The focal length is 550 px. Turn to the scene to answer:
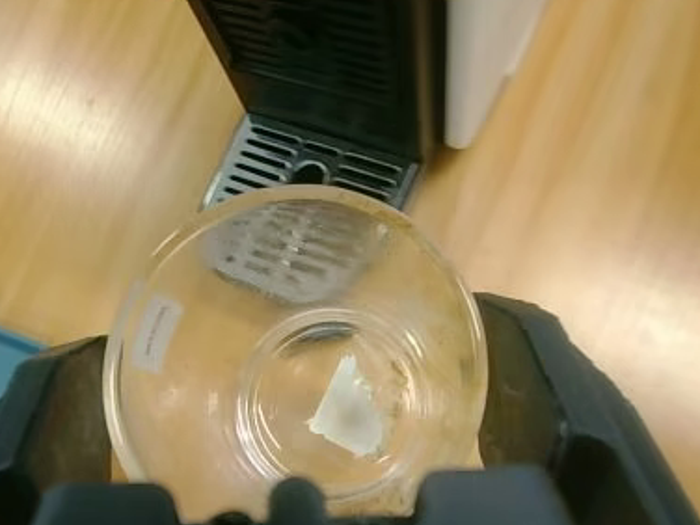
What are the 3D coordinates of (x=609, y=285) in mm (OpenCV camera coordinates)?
(104, 11, 237)

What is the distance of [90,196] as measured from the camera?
29.3cm

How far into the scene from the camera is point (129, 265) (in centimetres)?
27.5

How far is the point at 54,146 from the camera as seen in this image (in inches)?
12.16

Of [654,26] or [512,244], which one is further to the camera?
[654,26]

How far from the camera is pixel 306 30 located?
0.194 meters

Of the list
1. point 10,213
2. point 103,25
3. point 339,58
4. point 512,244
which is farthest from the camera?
point 103,25

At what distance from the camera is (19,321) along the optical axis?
0.274 m

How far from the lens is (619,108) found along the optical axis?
0.869 ft

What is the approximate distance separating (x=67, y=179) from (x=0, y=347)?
3.83 inches

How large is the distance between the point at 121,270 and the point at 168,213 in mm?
38

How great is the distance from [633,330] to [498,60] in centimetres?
12.0

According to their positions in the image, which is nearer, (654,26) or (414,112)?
(414,112)

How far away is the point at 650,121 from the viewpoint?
260mm

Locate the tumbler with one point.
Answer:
(296,371)

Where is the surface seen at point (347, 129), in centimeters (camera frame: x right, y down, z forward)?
(-0.2, -5.3, 24.2)

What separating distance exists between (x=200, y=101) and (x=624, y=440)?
0.905ft

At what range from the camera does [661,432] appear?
21.4 centimetres
